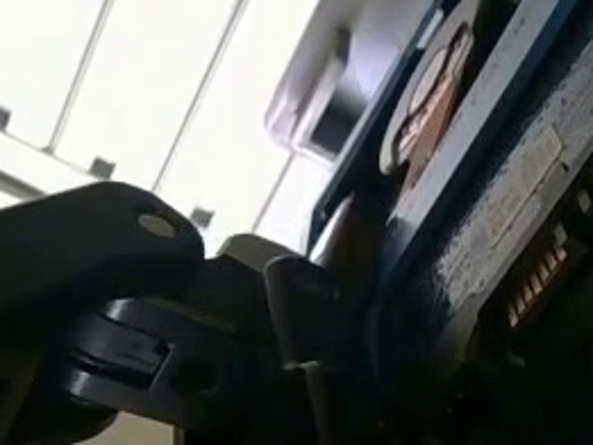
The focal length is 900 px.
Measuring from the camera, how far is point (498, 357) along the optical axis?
0.327ft

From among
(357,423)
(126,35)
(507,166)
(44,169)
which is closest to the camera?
(357,423)

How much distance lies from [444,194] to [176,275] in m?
0.040

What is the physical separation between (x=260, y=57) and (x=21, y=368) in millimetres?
248

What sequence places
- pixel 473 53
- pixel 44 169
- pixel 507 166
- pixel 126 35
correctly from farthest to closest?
pixel 44 169 → pixel 126 35 → pixel 473 53 → pixel 507 166

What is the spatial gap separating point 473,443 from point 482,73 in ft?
0.184

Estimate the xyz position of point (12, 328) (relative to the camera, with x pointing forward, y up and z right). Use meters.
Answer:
(0.085, -0.010, -0.026)

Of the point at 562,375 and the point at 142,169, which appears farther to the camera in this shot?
the point at 142,169

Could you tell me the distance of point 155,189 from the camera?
353 mm

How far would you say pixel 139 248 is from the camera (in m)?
0.101

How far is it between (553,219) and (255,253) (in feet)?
0.144

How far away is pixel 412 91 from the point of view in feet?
0.577

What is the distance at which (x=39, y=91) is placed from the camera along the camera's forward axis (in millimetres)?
341

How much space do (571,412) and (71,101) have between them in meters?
0.276

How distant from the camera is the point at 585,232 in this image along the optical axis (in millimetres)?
95

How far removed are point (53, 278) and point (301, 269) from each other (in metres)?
0.039

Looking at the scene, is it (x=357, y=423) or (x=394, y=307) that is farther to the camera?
(x=394, y=307)

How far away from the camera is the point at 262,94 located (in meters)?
0.334

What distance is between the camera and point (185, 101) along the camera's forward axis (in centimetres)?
33.8

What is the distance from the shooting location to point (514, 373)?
0.099m

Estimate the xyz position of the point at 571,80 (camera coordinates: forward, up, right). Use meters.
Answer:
(0.107, 0.017, 0.033)

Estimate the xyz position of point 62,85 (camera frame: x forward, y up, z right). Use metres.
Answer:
(0.340, 0.048, -0.082)

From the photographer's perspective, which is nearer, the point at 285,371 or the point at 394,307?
the point at 285,371
